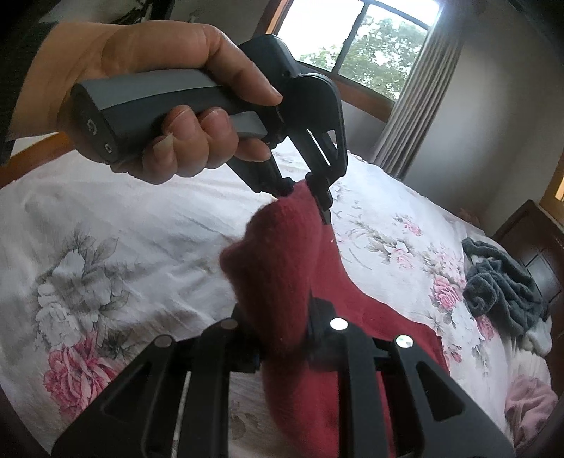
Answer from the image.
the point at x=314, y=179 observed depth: 198 mm
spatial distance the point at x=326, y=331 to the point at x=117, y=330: 234 mm
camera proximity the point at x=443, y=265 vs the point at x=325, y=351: the point at x=325, y=351
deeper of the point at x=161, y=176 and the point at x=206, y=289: the point at x=206, y=289
